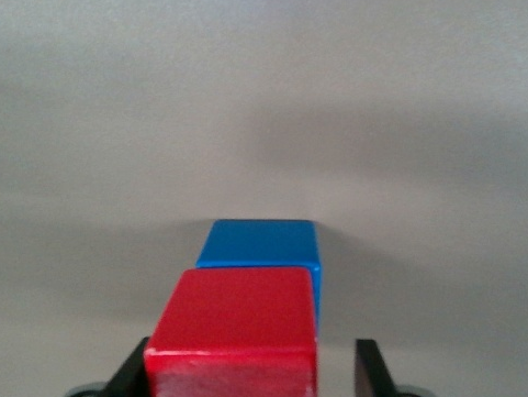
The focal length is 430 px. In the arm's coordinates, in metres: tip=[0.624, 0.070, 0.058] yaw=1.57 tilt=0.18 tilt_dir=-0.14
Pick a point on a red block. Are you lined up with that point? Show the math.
Red block: at (234, 361)
Going straight down, the gripper lands at: (263, 357)
Offset right in the image: about -0.004 m
Offset up in the image: about 0.028 m
Image right, in the arm's axes = (cos(yaw), sin(yaw)) = (cos(1.57), sin(1.57)) = (0.001, 1.000)
Image up, in the arm's axes = (-sin(yaw), cos(yaw)) = (-1.000, 0.001)
Move = offset right * image right + offset up * image up = -0.004 * (0.001, 1.000) + 0.028 * (-1.000, 0.001) = (-0.028, -0.004) m
Target = tip + move = (0.624, 0.070) + (-0.028, -0.004) = (0.596, 0.066) m
Distance to move = sqrt((-0.028)^2 + (-0.004)^2) = 0.028 m
Lined up (within 0.02 m)? 0.028 >= 0.02, so no
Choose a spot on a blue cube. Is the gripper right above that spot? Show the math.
Blue cube: at (260, 245)
Going straight down, the gripper lands at: (263, 357)
Offset right in the image: about -0.002 m
Offset up in the image: about 0.035 m
Image right, in the arm's axes = (cos(yaw), sin(yaw)) = (cos(1.57), sin(1.57)) = (0.001, 1.000)
Image up, in the arm's axes = (-sin(yaw), cos(yaw)) = (-1.000, 0.001)
Move = offset right * image right + offset up * image up = -0.002 * (0.001, 1.000) + 0.035 * (-1.000, 0.001) = (-0.035, -0.002) m
Target = tip + move = (0.624, 0.070) + (-0.035, -0.002) = (0.589, 0.068) m
Distance to move = sqrt((-0.035)^2 + (-0.002)^2) = 0.035 m
Lined up (within 0.02 m)? 0.035 >= 0.02, so no
